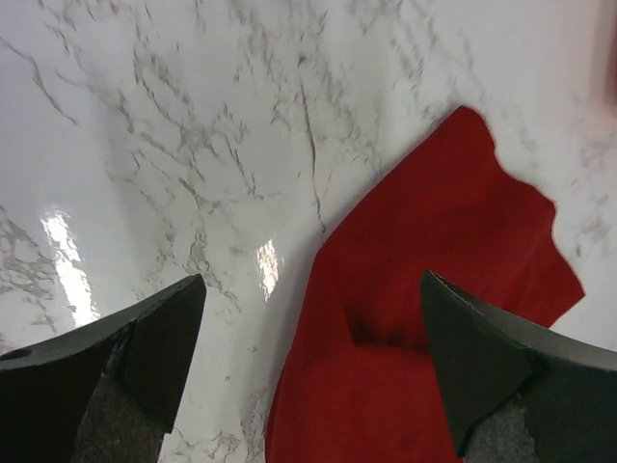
What's the difference between how far the spot at pixel (558, 157) is and how far the bare marble worktop at pixel (193, 116) is from the camera, in cm? Tell me briefly. Answer: About 10.6 cm.
Which of these two is further from the camera: the spot at pixel (199, 397), the spot at pixel (250, 62)? Answer in a sentence. Answer: That would be the spot at pixel (199, 397).
Give the 3D distance separating the spot at pixel (441, 185) and the bare marble worktop at pixel (193, 116). [cm] Answer in a sentence. Answer: They're about 14.6 cm apart.
How far does the spot at pixel (486, 55) lie from the point of view of this shot, in cm? Tell me briefly. Answer: Maybe 24.3 cm.
What's the depth to the spot at pixel (515, 36), in cm? Tell me briefly. Answer: Depth: 24.8 cm.
